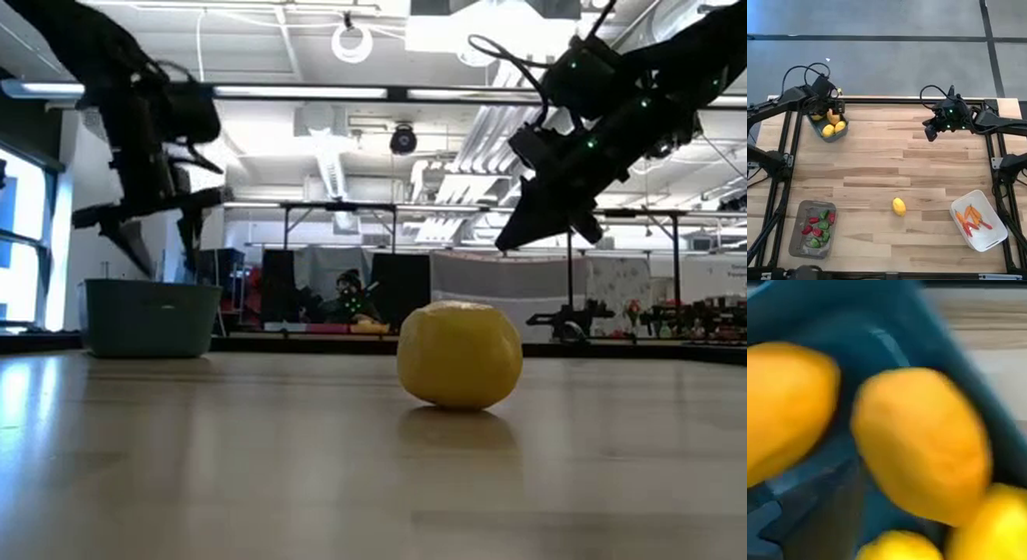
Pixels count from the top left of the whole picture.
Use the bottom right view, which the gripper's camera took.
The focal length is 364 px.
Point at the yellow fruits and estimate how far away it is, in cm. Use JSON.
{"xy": [921, 447], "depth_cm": 14.8}
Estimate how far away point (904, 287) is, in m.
0.154
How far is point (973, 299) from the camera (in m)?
0.213
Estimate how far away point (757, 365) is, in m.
0.144
